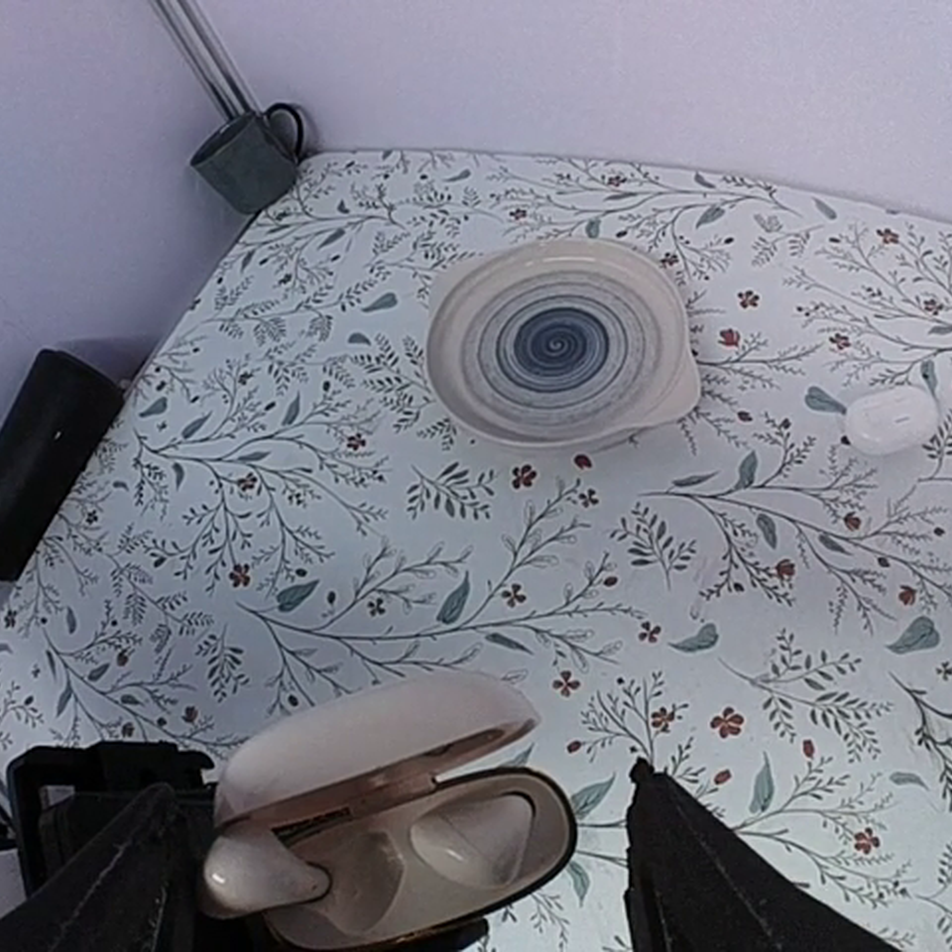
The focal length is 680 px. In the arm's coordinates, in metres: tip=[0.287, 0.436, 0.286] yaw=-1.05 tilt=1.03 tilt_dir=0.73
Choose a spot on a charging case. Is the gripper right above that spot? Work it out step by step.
Charging case: at (397, 818)
Going straight down, the gripper lands at: (410, 819)
Offset right in the image ~ -0.002 m
Offset up in the image ~ 0.000 m
Image right, in the arm's axes = (cos(yaw), sin(yaw)) = (cos(-1.05), sin(-1.05)) = (0.498, -0.867)
Image up, in the arm's axes = (-sin(yaw), cos(yaw)) = (0.867, 0.498)
Move = offset right * image right + offset up * image up = -0.002 * (0.498, -0.867) + 0.000 * (0.867, 0.498) = (-0.001, 0.002) m
Target = tip + move = (0.287, 0.436) + (-0.001, 0.002) = (0.286, 0.438) m
Distance to move = sqrt((-0.001)**2 + 0.002**2) = 0.002 m
Lined up (within 0.02 m)? 0.002 < 0.02, so yes
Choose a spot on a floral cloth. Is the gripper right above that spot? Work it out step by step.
Floral cloth: at (415, 576)
Going straight down, the gripper lands at: (410, 819)
Offset right in the image ~ -0.088 m
Offset up in the image ~ 0.162 m
Image right, in the arm's axes = (cos(yaw), sin(yaw)) = (cos(-1.05), sin(-1.05)) = (0.498, -0.867)
Image up, in the arm's axes = (-sin(yaw), cos(yaw)) = (0.867, 0.498)
Move = offset right * image right + offset up * image up = -0.088 * (0.498, -0.867) + 0.162 * (0.867, 0.498) = (0.097, 0.157) m
Target = tip + move = (0.287, 0.436) + (0.097, 0.157) = (0.384, 0.593) m
Distance to move = sqrt(0.097**2 + 0.157**2) = 0.185 m
Lined up (within 0.02 m)? 0.185 >= 0.02, so no
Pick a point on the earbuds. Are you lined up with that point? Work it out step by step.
Earbuds: at (893, 419)
Going straight down, the gripper lands at: (410, 819)
Offset right in the image ~ 0.224 m
Offset up in the image ~ 0.191 m
Image right, in the arm's axes = (cos(yaw), sin(yaw)) = (cos(-1.05), sin(-1.05)) = (0.498, -0.867)
Image up, in the arm's axes = (-sin(yaw), cos(yaw)) = (0.867, 0.498)
Move = offset right * image right + offset up * image up = 0.224 * (0.498, -0.867) + 0.191 * (0.867, 0.498) = (0.277, -0.099) m
Target = tip + move = (0.287, 0.436) + (0.277, -0.099) = (0.564, 0.337) m
Distance to move = sqrt(0.277**2 + (-0.099)**2) = 0.294 m
Lined up (within 0.02 m)? 0.294 >= 0.02, so no
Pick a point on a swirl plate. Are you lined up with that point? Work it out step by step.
Swirl plate: at (453, 367)
Going straight down, the gripper lands at: (410, 819)
Offset right in the image ~ -0.050 m, ignoring height (the point only appears right of the landing spot because of the viewpoint)
Offset up in the image ~ 0.307 m
Image right, in the arm's axes = (cos(yaw), sin(yaw)) = (cos(-1.05), sin(-1.05)) = (0.498, -0.867)
Image up, in the arm's axes = (-sin(yaw), cos(yaw)) = (0.867, 0.498)
Move = offset right * image right + offset up * image up = -0.050 * (0.498, -0.867) + 0.307 * (0.867, 0.498) = (0.241, 0.196) m
Target = tip + move = (0.287, 0.436) + (0.241, 0.196) = (0.528, 0.632) m
Distance to move = sqrt(0.241**2 + 0.196**2) = 0.311 m
Lined up (within 0.02 m)? 0.311 >= 0.02, so no
